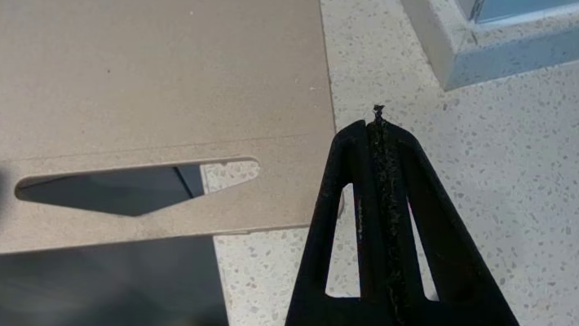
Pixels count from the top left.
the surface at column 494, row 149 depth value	0.322 m.
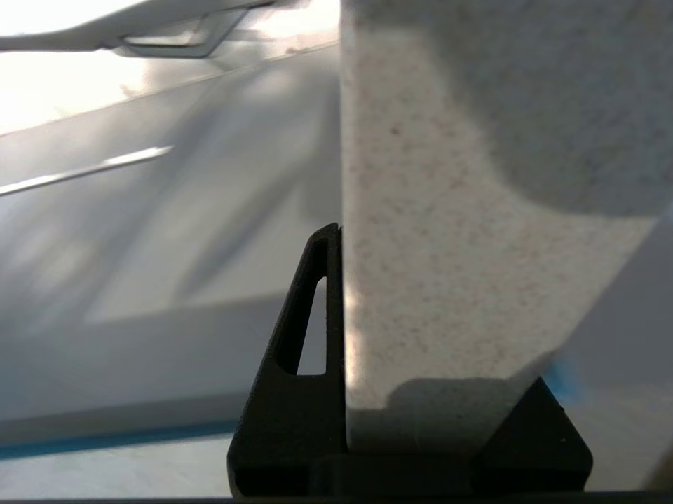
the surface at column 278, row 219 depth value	0.307 m.
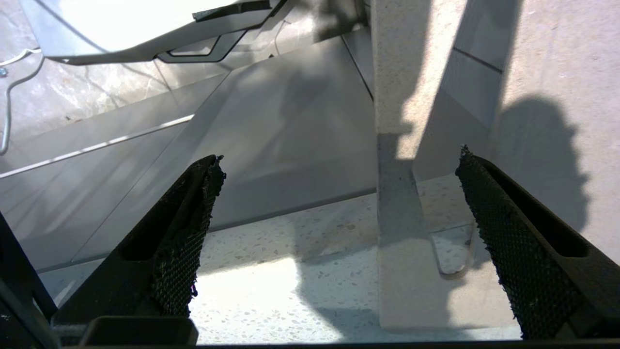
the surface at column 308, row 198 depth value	0.250 m.
